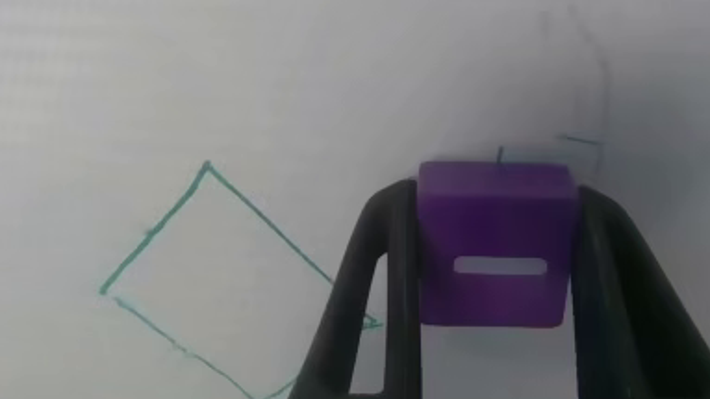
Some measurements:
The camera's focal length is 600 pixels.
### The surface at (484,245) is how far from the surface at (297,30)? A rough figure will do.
Around 5 cm, point to point.

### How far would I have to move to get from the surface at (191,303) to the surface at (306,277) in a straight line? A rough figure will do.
Roughly 3 cm.

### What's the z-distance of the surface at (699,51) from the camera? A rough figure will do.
Its depth is about 10 cm.

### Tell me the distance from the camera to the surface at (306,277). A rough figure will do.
It's roughly 14 cm from the lens.

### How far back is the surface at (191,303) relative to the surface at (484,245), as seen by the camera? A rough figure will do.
Around 4 cm deeper.

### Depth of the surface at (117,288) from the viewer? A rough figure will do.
I'd say 15 cm.

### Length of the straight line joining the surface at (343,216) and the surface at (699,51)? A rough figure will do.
Best guess: 8 cm.

